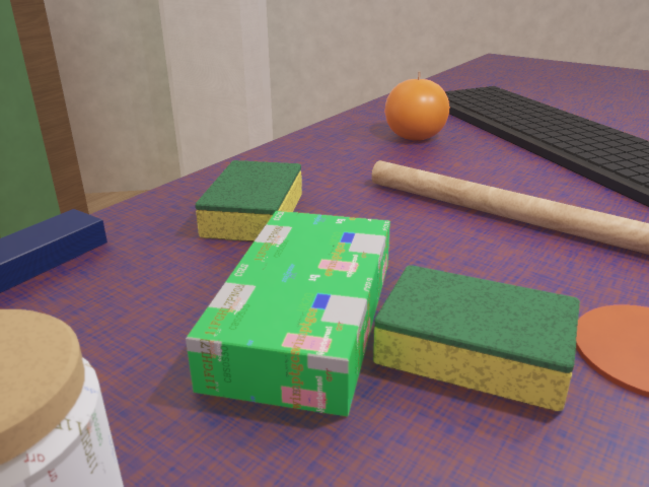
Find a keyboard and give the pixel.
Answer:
(559,138)

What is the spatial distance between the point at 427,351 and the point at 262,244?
0.481ft

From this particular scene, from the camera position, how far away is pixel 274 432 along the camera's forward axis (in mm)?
325

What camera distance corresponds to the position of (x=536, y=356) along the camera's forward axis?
32.7 cm

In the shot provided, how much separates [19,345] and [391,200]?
436 millimetres

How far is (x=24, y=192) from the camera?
2.272m

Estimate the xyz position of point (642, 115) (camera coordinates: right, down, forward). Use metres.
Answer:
(0.458, -0.185, 0.859)

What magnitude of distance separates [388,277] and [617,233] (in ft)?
0.647

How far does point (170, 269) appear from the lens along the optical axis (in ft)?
1.579

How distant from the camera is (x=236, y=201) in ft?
1.696

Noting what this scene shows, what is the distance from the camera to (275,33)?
9.198ft

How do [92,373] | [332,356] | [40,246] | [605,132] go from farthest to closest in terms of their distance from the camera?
[605,132] > [40,246] > [332,356] > [92,373]

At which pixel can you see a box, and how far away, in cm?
(294, 315), 35.2 cm

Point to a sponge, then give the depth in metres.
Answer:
(247, 199), 0.521 metres

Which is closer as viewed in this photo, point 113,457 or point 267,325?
point 113,457

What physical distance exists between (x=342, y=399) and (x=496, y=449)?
0.279ft

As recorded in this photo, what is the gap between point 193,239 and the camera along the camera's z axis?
52.6 centimetres

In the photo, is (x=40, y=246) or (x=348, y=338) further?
(x=40, y=246)

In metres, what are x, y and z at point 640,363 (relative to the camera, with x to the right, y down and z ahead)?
(0.194, 0.074, 0.367)

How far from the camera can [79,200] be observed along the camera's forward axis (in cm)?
267.6
